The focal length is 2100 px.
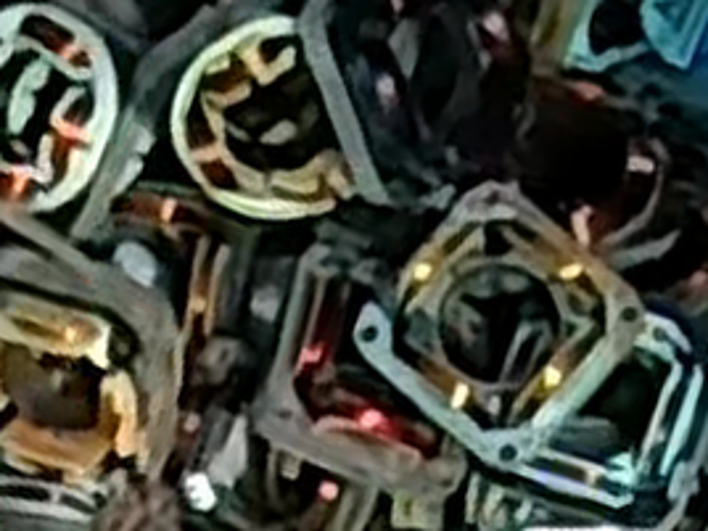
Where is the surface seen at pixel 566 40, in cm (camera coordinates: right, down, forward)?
(8.6, -9.1, 85.0)

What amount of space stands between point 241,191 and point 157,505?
129 millimetres

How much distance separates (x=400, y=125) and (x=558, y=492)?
143mm

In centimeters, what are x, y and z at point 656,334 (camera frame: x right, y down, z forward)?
(10.9, 2.5, 75.3)

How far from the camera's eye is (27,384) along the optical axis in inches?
32.29

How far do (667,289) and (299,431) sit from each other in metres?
0.163

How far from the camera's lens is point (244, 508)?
0.809 metres

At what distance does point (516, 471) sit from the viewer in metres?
0.742

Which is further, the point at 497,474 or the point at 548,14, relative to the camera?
the point at 548,14

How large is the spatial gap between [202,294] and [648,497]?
0.191m

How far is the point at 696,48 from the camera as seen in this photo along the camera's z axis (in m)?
0.873

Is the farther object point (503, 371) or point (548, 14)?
point (548, 14)

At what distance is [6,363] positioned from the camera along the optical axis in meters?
0.818

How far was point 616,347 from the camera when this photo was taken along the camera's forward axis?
29.04 inches

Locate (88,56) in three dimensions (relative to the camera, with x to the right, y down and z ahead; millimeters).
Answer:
(-100, -78, 800)

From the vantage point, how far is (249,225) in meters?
0.816

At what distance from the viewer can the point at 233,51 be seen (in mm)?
753

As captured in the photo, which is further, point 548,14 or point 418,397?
point 548,14

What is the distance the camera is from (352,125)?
741 millimetres

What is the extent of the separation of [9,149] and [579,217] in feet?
0.729

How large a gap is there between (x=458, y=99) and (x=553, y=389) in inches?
4.51
